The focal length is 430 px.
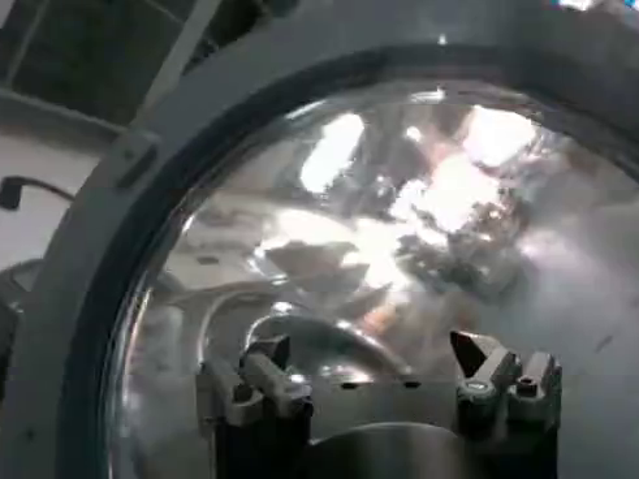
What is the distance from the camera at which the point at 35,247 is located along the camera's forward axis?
1.89m

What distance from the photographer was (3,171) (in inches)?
88.68

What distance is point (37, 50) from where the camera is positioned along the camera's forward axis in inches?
120.27

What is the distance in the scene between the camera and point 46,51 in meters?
3.10

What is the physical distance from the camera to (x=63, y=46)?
316.8 centimetres

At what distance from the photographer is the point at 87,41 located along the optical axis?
3268 millimetres

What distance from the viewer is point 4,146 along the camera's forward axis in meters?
2.48
